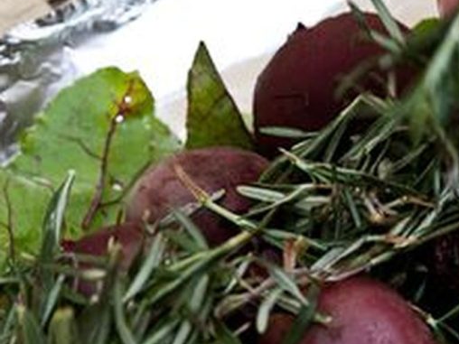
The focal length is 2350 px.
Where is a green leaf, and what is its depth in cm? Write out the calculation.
Location: (212, 108)
Edges: (198, 47), (225, 145)
Size in the image = sqrt((225 - 198)^2 + (145 - 47)^2) = 102 px
True size ≈ 3.9 cm
Distance = focal length * true size / size in the image = 2350 * 3.9 / 102 = 89.9 cm
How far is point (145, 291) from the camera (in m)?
0.75
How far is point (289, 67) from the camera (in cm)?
86.6
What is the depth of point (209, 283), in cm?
75.4
